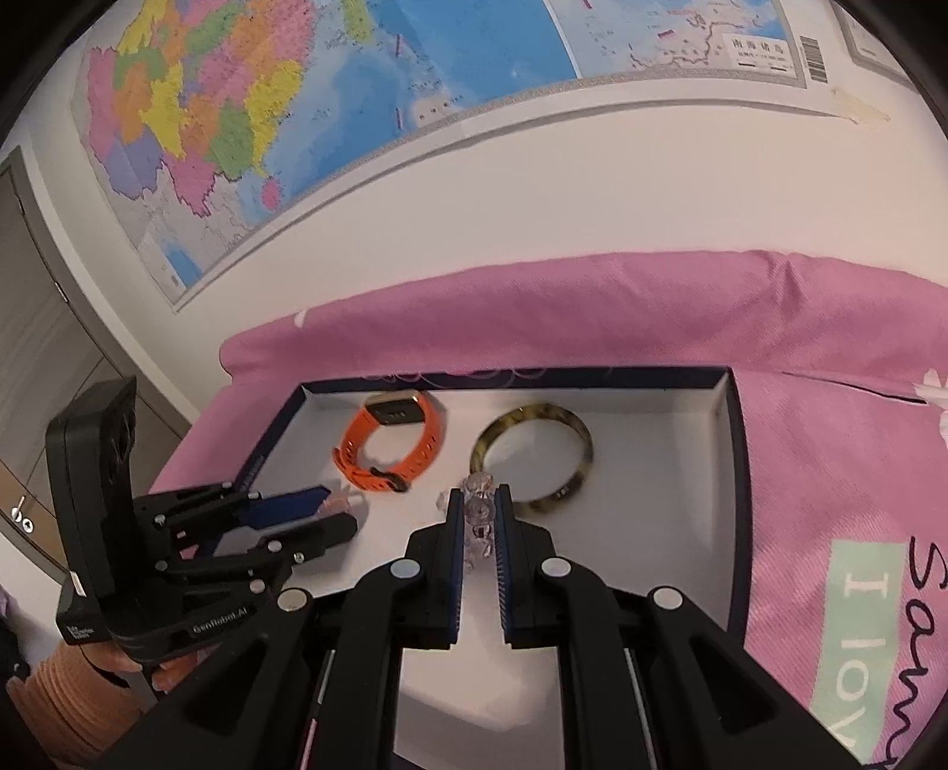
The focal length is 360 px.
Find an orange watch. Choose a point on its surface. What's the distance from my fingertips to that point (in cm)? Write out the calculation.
Where the fingertips would meet: pixel (478, 510), depth: about 12.9 cm
Orange watch: pixel (403, 407), depth: about 21.8 cm
Forward = object depth - fingertip depth = 21.8 - 12.9 = 8.9 cm
Right of the fingertips: about -4.5 cm
Down from the fingertips: about -3.8 cm
Distance = sqrt(forward^2 + right^2 + down^2) = sqrt(8.9^2 + (-4.5)^2 + (-3.8)^2) = 10.7 cm
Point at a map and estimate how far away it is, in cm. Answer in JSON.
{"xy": [238, 146], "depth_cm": 21.5}
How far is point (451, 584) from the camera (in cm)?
7.9
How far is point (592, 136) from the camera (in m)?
0.155
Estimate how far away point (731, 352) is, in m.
0.190
